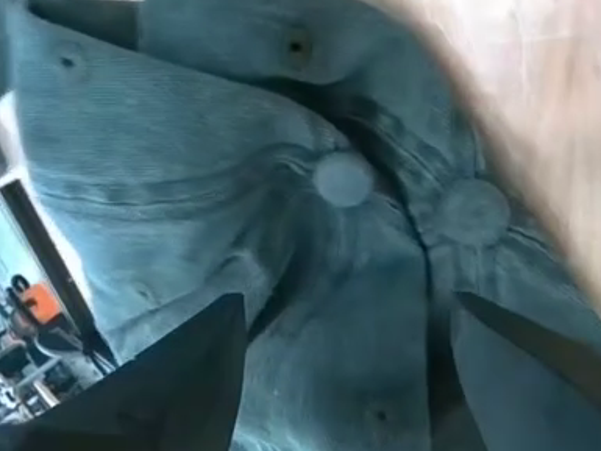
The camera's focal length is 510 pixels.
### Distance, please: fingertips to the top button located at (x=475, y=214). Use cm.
3.8

